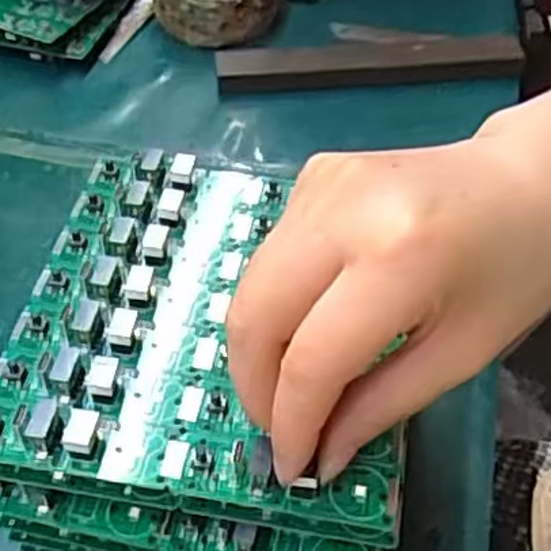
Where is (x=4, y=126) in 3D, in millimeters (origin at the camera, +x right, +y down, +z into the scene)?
(-176, -96, 540)

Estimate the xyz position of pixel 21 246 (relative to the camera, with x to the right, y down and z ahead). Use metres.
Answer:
(-0.143, -0.016, 0.464)

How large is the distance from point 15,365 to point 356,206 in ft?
0.440

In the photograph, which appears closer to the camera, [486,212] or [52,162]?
[486,212]

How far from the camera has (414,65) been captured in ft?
1.894

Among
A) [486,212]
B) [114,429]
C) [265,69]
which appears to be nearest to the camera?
[486,212]

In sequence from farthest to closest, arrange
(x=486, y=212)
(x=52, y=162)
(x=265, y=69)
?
(x=265, y=69) → (x=52, y=162) → (x=486, y=212)

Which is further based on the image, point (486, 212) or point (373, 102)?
point (373, 102)

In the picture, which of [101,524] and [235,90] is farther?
[235,90]

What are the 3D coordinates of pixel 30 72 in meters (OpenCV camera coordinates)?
(-0.172, -0.141, 0.586)

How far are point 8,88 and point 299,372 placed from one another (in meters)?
0.433

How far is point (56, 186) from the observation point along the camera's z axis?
1.646 feet

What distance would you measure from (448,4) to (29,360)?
534 millimetres

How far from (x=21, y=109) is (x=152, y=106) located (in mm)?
88

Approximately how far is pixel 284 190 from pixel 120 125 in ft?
0.781

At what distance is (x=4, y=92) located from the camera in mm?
568

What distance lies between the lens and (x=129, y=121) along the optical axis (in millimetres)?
547

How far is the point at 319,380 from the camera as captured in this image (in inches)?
8.34

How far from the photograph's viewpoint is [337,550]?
26.0 cm

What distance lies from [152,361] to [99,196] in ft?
0.276

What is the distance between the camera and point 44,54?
0.583 m

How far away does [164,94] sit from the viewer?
56.6 cm

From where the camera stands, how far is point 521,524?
47.7 cm
